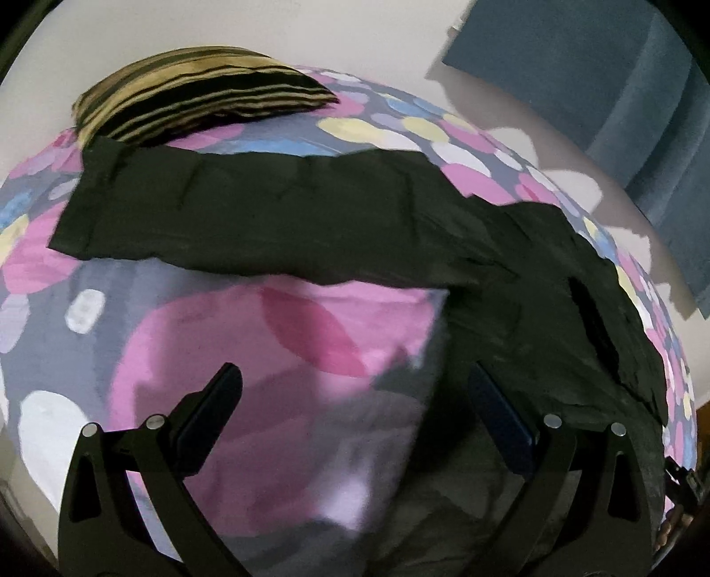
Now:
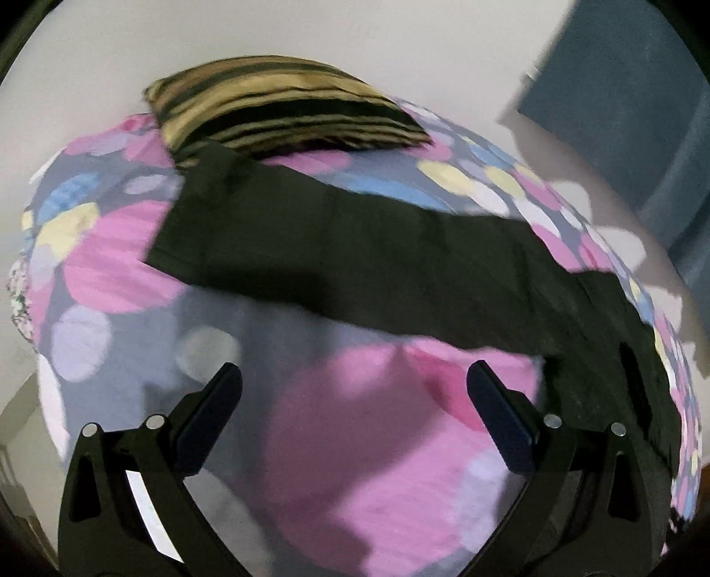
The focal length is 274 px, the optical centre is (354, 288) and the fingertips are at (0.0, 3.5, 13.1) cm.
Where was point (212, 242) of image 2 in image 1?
[98, 221]
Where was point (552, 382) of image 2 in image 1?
[449, 316]
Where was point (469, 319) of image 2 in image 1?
[337, 254]
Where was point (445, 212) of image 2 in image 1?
[326, 156]
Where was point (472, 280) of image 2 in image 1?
[340, 213]
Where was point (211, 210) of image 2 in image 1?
[99, 196]
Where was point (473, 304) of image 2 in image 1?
[343, 238]
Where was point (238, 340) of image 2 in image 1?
[105, 295]
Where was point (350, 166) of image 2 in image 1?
[240, 134]
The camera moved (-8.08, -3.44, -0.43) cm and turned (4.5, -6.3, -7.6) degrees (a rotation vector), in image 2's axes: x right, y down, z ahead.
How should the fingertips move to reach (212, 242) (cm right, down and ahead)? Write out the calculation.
Match in image 1: (98, 221)
Lens distortion: too large to triangulate
Depth by eye ~ 16.6 cm
Right of the camera ~ -9.6 cm
Down from the camera ~ -3.2 cm
Offset = (right, down, depth) - fingertips = (-9.6, -3.2, 16.6) - (0.0, 3.5, 13.1) = (-9.6, -6.7, 3.5) cm
Between the fingers? no
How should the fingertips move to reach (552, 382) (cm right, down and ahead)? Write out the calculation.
Match in image 1: (449, 316)
Lens distortion: too large to triangulate
Depth by eye ~ 16.9 cm
Right of the camera ~ 16.1 cm
Down from the camera ~ 7.6 cm
Offset = (right, down, depth) - fingertips = (16.1, 7.6, 16.9) - (0.0, 3.5, 13.1) = (16.1, 4.1, 3.8) cm
Between the fingers? no
